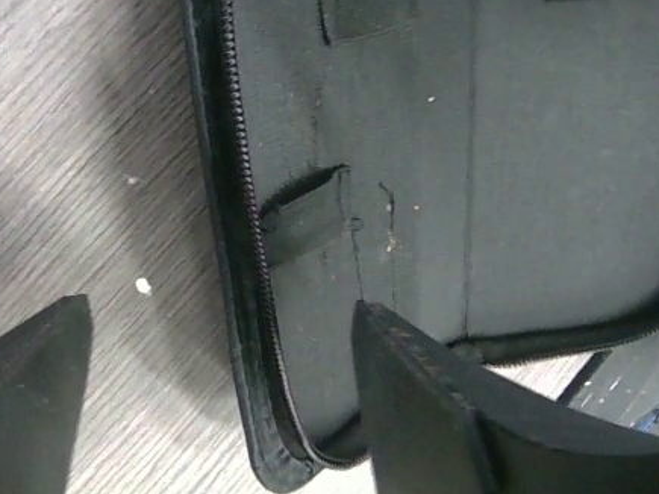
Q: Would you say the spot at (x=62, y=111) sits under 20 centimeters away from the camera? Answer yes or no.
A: Yes.
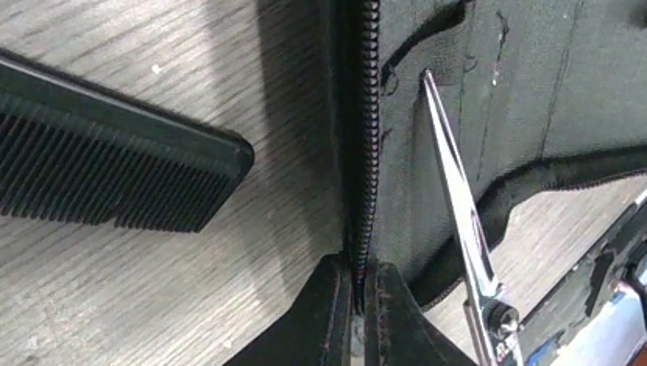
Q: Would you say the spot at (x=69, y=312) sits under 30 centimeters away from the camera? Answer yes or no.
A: Yes.
